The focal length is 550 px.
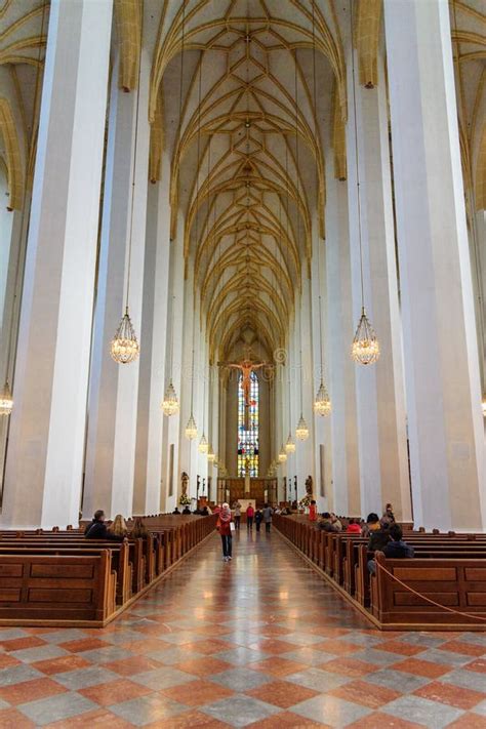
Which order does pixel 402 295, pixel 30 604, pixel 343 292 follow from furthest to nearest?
1. pixel 343 292
2. pixel 402 295
3. pixel 30 604

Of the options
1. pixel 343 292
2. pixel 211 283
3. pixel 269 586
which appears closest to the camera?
pixel 269 586

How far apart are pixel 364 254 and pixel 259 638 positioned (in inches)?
417

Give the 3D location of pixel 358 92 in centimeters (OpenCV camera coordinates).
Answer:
(317, -746, 1509)

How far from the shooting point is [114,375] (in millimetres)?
13773

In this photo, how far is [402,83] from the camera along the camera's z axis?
405 inches

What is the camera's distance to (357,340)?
11.3 m

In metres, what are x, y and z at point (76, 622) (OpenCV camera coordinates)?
(-1.68, 2.60, 5.53)

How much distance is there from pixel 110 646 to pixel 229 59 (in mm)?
21496

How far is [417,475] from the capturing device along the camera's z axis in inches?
360

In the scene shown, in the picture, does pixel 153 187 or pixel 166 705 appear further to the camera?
pixel 153 187

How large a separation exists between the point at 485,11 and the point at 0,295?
17.4m

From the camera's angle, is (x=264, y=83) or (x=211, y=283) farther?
(x=211, y=283)

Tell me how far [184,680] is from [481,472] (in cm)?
631

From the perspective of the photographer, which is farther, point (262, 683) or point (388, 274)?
point (388, 274)

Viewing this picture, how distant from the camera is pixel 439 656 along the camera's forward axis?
14.8ft

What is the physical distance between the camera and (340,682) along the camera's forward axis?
387 cm

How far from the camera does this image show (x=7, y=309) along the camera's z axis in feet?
63.4

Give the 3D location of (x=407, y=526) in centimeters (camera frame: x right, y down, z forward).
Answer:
(346, 341, 1155)

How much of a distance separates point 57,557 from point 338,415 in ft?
45.2

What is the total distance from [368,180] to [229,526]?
926cm

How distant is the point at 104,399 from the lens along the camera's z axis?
13.6 m

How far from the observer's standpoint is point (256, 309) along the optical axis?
46.7 meters
